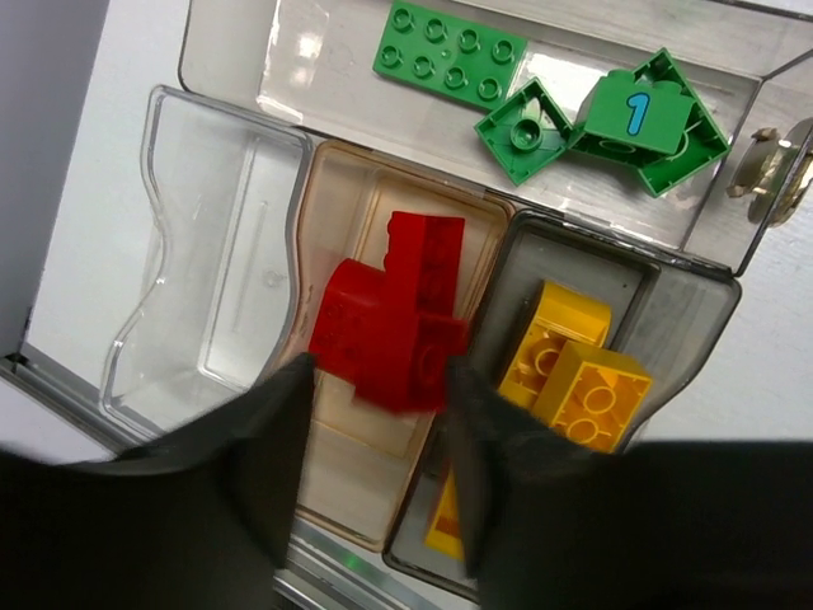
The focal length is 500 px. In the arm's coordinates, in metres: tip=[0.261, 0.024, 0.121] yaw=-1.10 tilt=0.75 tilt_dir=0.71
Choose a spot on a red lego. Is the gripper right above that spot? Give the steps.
Red lego: at (422, 261)
Going straight down, the gripper lands at: (413, 331)
Error right in the picture ≈ 0.000 m
Error up in the picture ≈ 0.027 m
Picture right, in the arm's axes = (cos(yaw), sin(yaw)) = (cos(-1.10), sin(-1.10)) = (0.454, -0.891)
Picture up, in the arm's axes = (-sin(yaw), cos(yaw)) = (0.891, 0.454)
Move = error right · picture right + error up · picture up = 0.000 · (0.454, -0.891) + 0.027 · (0.891, 0.454) = (0.024, 0.012) m
New position = tip + move = (0.261, 0.024) + (0.024, 0.012) = (0.285, 0.036) m
Length of the move = √(0.024² + 0.012²) = 0.027 m
Lined up (within 0.02 m)? 0.027 ≥ 0.02, so no
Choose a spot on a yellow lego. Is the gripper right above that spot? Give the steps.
Yellow lego: at (597, 386)
Going straight down, the gripper lands at: (413, 331)
Error right in the picture ≈ 0.072 m
Error up in the picture ≈ -0.021 m
Picture right, in the arm's axes = (cos(yaw), sin(yaw)) = (cos(-1.10), sin(-1.10)) = (0.454, -0.891)
Picture up, in the arm's axes = (-sin(yaw), cos(yaw)) = (0.891, 0.454)
Move = error right · picture right + error up · picture up = 0.072 · (0.454, -0.891) + (-0.021) · (0.891, 0.454) = (0.014, -0.074) m
New position = tip + move = (0.261, 0.024) + (0.014, -0.074) = (0.275, -0.050) m
Length of the move = √(0.014² + (-0.074)²) = 0.075 m
Lined up (within 0.02 m)? 0.075 ≥ 0.02, so no
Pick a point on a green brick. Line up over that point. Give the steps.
Green brick: at (461, 60)
Going straight down, the gripper lands at: (413, 331)
Error right in the picture ≈ 0.012 m
Error up in the picture ≈ 0.115 m
Picture right, in the arm's axes = (cos(yaw), sin(yaw)) = (cos(-1.10), sin(-1.10)) = (0.454, -0.891)
Picture up, in the arm's axes = (-sin(yaw), cos(yaw)) = (0.891, 0.454)
Move = error right · picture right + error up · picture up = 0.012 · (0.454, -0.891) + 0.115 · (0.891, 0.454) = (0.108, 0.042) m
New position = tip + move = (0.261, 0.024) + (0.108, 0.042) = (0.369, 0.066) m
Length of the move = √(0.108² + 0.042²) = 0.116 m
Lined up before moving (within 0.02 m)? 0.116 ≥ 0.02, so no
